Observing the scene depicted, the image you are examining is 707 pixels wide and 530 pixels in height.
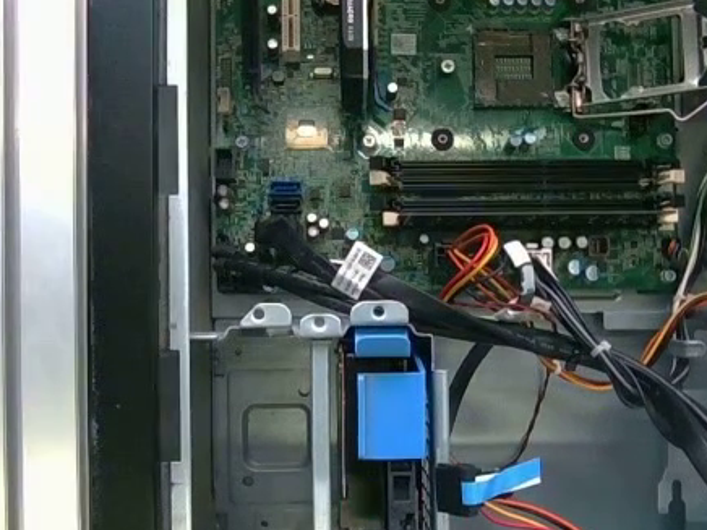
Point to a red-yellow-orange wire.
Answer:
(552, 529)

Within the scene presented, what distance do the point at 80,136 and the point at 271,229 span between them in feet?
0.472

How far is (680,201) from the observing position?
32.9 cm

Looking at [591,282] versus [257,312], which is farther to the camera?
[591,282]

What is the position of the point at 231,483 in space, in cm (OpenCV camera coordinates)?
(-6.6, 11.8, 33.7)

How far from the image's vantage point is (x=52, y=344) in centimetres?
35.0

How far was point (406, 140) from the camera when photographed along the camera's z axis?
0.345m

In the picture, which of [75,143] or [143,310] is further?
[75,143]

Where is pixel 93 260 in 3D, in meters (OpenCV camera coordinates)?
(-0.072, -0.001, 0.178)

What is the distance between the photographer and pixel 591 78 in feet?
1.126

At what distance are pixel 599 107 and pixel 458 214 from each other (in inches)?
4.16

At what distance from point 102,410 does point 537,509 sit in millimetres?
180

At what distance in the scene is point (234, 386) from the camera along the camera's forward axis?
344mm

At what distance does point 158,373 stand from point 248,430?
17.3cm

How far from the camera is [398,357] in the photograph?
0.199 metres

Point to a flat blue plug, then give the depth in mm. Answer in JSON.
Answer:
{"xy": [498, 482], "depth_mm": 181}

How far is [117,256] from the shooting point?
0.178 m

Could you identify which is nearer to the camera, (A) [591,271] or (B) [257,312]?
(B) [257,312]

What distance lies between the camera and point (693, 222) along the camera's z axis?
0.341 metres
